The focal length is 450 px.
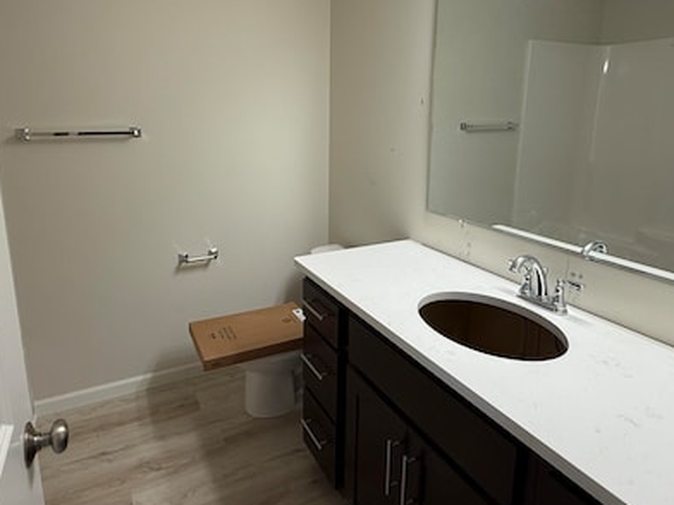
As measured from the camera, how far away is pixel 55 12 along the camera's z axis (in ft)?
5.71

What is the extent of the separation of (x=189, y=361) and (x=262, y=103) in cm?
146

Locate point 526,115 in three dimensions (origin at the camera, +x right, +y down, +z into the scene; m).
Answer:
(0.64, -0.47, 1.49)

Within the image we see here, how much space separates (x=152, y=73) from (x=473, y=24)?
56.6 inches

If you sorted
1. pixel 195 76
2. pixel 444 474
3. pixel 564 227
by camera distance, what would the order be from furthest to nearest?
pixel 195 76 > pixel 564 227 > pixel 444 474

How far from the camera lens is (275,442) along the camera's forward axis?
6.89ft

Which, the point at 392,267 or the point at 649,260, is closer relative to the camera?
the point at 649,260

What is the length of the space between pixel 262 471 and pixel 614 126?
179 centimetres

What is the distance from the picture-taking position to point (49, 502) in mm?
1779

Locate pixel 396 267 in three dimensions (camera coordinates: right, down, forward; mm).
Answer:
(217, 43, 1698)

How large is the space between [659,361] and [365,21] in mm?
1794

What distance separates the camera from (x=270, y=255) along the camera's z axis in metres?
2.57

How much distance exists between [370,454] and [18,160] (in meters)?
1.83

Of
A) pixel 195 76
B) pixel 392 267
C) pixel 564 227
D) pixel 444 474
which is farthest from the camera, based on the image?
pixel 195 76

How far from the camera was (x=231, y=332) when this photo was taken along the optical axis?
2156 millimetres

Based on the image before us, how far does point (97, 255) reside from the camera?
2.12m

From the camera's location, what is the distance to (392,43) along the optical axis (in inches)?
75.8

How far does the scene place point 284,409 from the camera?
229 cm

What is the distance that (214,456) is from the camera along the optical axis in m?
2.01

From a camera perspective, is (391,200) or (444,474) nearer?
(444,474)

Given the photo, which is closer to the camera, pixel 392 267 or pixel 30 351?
pixel 392 267

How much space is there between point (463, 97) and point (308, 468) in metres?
1.63

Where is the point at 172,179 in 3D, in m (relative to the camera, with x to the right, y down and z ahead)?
(-0.83, -0.38, 2.18)
